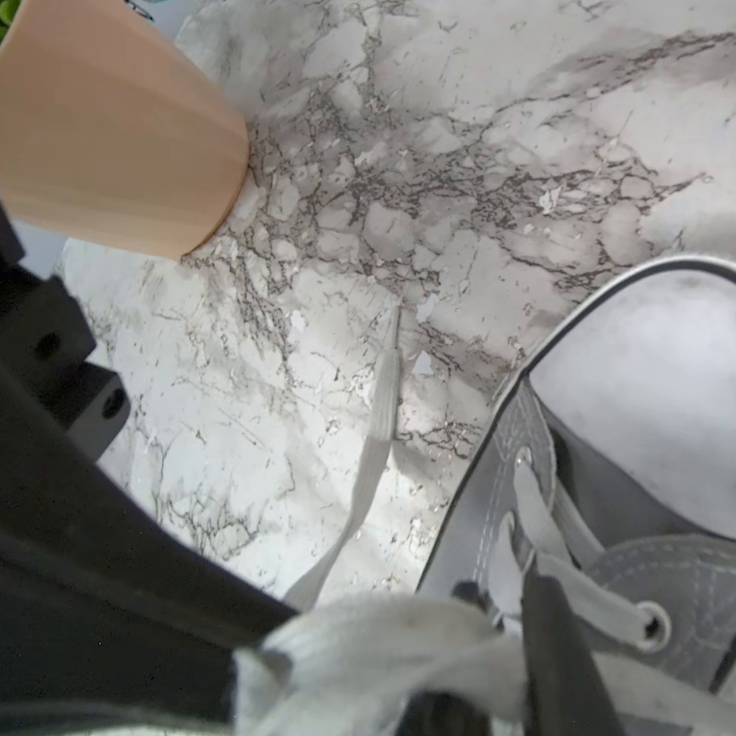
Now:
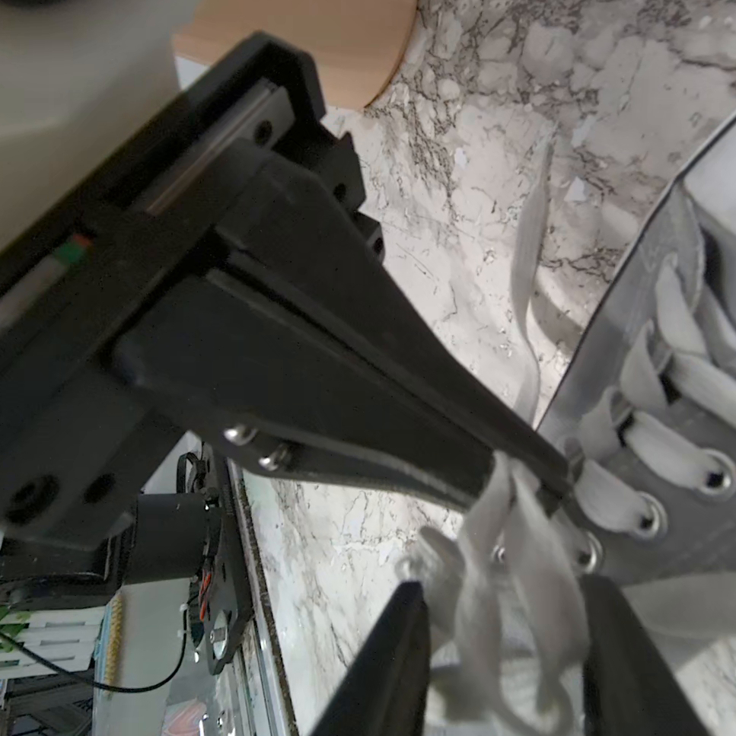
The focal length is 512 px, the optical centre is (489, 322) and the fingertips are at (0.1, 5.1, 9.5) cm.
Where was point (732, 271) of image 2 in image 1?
[580, 471]
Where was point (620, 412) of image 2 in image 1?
[492, 616]
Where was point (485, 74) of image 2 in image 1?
[325, 241]
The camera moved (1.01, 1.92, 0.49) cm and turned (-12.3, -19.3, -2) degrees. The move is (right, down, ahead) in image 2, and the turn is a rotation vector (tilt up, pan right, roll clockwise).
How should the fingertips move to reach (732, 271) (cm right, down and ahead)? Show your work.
In image 1: (580, 471)
Lens distortion: small, but non-square pixels can throw off triangulation
Depth by eye: about 10.8 cm
Right of the camera = (x - centre x) * depth / focal length = (732 - 489) * 10.8 / 512 = 5.1 cm
Down from the camera = (y - centre y) * depth / focal length = (271 - 322) * 10.8 / 512 = -1.1 cm
From the fingertips = (right, down, depth) - fingertips = (5.1, -1.1, 10.8) - (0.1, 5.1, 9.5) = (5.0, -6.2, 1.3) cm
Between the fingers? no
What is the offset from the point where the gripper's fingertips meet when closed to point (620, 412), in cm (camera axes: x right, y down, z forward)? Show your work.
In image 1: (492, 616)
Lens distortion: small, but non-square pixels can throw off triangulation
Depth by eye: about 11.5 cm
Right of the camera = (x - centre x) * depth / focal length = (620 - 489) * 11.5 / 512 = 2.9 cm
Down from the camera = (y - centre y) * depth / focal length = (412 - 322) * 11.5 / 512 = 2.0 cm
From the fingertips = (right, down, depth) - fingertips = (2.9, 2.0, 11.5) - (0.1, 5.1, 9.5) = (2.8, -3.1, 2.0) cm
Between the fingers? no
